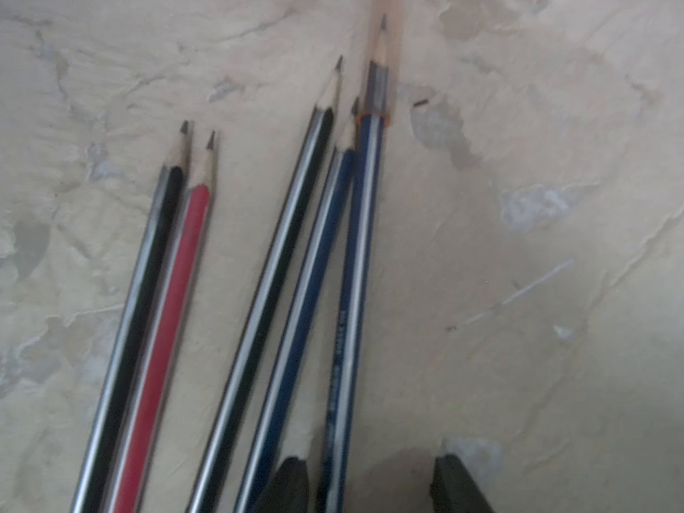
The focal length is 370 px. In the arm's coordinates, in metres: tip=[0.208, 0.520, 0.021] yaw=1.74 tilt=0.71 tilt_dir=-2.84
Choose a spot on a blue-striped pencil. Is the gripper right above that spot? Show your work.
Blue-striped pencil: at (359, 288)
Spot straight below the gripper: (375, 478)
Offset right in the image ≈ -0.004 m
Offset up in the image ≈ 0.047 m
Image right, in the arm's axes = (cos(yaw), sin(yaw)) = (cos(1.74), sin(1.74)) = (-0.168, 0.986)
Image up, in the arm's axes = (-sin(yaw), cos(yaw)) = (-0.986, -0.168)
Move = offset right · image right + offset up · image up = -0.004 · (-0.168, 0.986) + 0.047 · (-0.986, -0.168) = (-0.046, -0.012) m
Goal = tip + move = (0.208, 0.520) + (-0.046, -0.012) = (0.162, 0.508) m
Distance to move = √((-0.046)² + (-0.012)²) = 0.048 m
Lined up (within 0.02 m)? 0.048 ≥ 0.02, so no
